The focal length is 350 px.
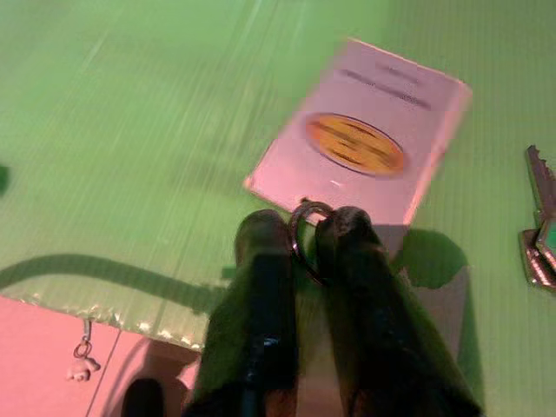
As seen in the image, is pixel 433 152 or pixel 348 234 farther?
pixel 433 152

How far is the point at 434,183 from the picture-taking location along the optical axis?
143 millimetres

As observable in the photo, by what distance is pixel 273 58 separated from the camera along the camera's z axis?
0.489 ft

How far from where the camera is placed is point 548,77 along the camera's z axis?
0.154 m

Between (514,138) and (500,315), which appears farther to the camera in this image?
(514,138)

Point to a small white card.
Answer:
[370, 148]

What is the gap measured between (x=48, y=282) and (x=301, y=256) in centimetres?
7.8

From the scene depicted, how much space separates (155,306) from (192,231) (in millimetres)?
28

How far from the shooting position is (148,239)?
0.413 ft

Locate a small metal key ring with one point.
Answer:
(306,233)

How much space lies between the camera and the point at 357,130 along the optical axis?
0.442ft

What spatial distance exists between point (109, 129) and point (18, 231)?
0.155ft

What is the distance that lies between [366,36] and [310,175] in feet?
0.253

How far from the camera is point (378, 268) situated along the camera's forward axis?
74mm

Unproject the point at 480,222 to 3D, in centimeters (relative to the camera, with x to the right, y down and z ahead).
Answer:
(7.1, 0.6, 12.4)

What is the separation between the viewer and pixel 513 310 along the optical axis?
111mm

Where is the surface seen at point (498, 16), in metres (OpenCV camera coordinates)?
(0.109, -0.095, 0.173)

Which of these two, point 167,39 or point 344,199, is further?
point 167,39

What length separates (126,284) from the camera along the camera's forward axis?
0.116 m
